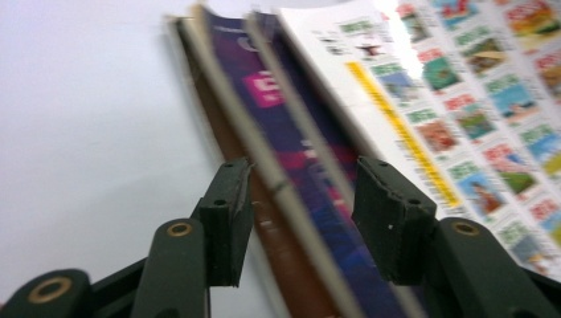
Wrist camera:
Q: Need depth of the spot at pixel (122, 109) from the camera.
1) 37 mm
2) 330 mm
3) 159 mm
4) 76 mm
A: 3) 159 mm
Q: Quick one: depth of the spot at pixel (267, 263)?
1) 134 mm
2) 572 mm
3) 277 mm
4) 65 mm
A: 1) 134 mm
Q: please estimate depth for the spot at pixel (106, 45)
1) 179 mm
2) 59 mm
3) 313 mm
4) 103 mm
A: 1) 179 mm
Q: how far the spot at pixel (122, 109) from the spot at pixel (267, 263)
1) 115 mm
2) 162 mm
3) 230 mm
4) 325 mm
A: 1) 115 mm
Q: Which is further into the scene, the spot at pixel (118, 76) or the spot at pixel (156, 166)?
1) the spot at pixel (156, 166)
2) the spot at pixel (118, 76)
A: 2) the spot at pixel (118, 76)
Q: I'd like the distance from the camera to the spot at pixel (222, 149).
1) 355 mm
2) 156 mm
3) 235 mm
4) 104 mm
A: 2) 156 mm
